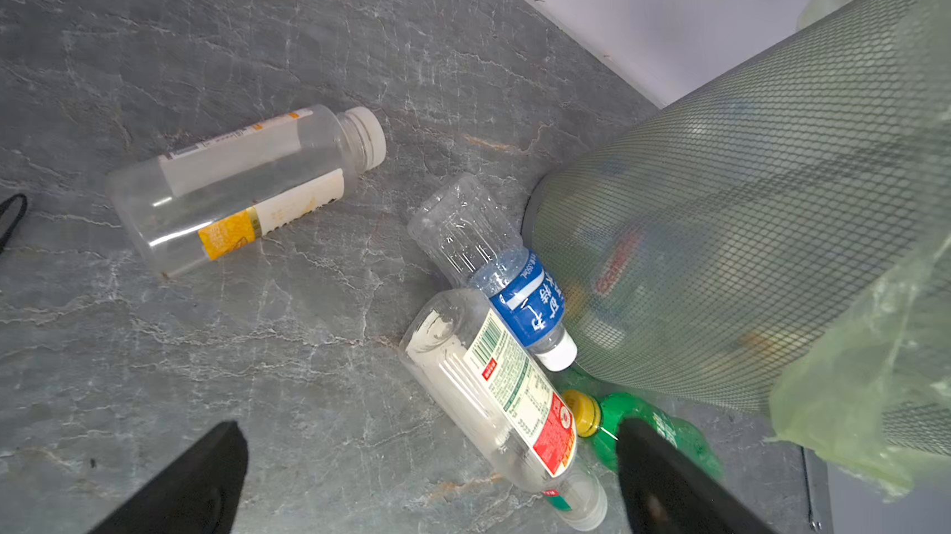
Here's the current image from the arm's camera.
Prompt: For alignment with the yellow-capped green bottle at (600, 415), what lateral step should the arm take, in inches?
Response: 5.9 inches right

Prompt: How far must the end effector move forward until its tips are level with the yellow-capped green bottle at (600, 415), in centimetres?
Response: 15.3 centimetres

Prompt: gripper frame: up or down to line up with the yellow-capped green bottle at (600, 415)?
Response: down

